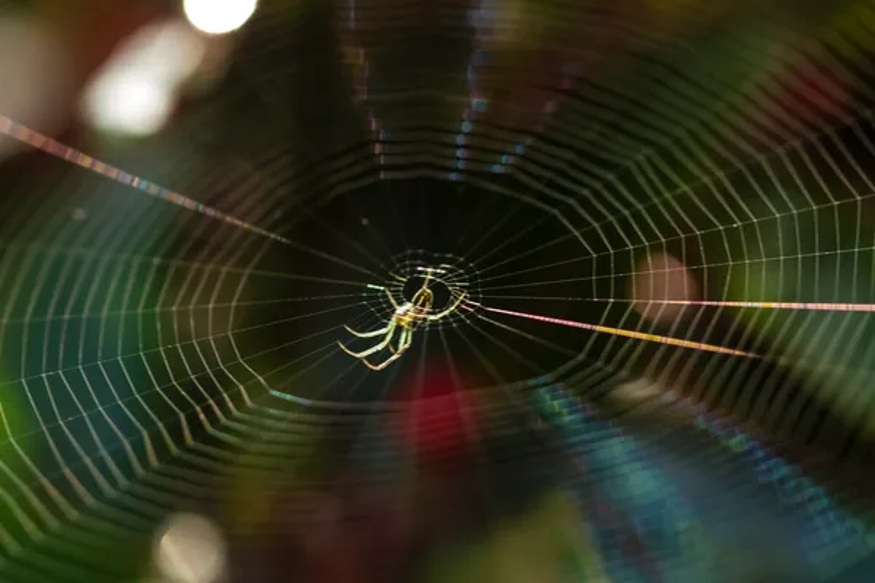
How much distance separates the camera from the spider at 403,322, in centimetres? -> 17cm
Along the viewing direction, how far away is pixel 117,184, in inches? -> 5in
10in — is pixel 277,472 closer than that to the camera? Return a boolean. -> True
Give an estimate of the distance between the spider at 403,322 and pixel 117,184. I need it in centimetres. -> 5cm
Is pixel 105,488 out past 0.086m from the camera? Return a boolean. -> True
